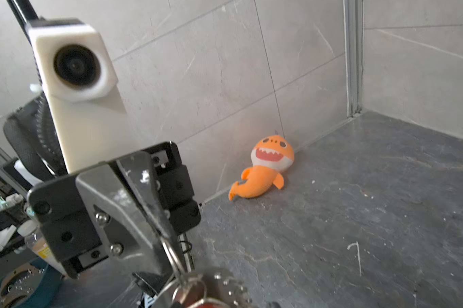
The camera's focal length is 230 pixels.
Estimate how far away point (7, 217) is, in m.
1.043
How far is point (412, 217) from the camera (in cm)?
45.9
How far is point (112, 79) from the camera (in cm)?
14.3
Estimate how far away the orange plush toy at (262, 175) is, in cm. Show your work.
Real span ≈ 18.6 cm
Opposite edges: (251, 197), (284, 139)
Span in the image = √((284 - 251)² + (197 - 139)²) = 67 px
Distance = focal length · real span / span in the image = 230 · 18.6 / 67 = 63.9 cm
